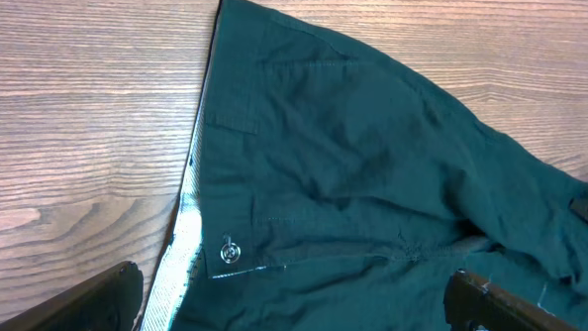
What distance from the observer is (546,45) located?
1.524 feet

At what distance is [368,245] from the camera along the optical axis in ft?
0.990

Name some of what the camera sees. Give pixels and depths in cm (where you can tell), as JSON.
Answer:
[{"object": "pale inner band", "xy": [181, 246]}, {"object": "metal button", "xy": [230, 252], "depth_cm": 24.8}]

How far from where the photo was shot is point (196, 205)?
0.882ft

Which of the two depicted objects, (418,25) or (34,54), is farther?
(418,25)

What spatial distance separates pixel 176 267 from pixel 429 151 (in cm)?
25.1

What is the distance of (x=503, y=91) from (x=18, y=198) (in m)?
0.529

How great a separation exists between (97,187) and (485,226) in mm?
358

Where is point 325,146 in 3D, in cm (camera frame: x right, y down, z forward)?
(2.8, -1.7, 29.0)

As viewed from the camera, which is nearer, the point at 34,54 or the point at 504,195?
the point at 34,54

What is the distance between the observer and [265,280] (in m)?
0.272

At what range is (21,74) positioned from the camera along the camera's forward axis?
25.1cm

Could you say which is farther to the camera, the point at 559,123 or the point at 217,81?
the point at 559,123

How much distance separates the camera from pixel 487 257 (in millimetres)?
342

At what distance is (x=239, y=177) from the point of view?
0.265 meters

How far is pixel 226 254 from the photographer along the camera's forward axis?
0.808ft

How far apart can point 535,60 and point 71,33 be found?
1.838ft

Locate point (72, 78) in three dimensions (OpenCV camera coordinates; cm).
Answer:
(-18.1, -7.1, 26.2)
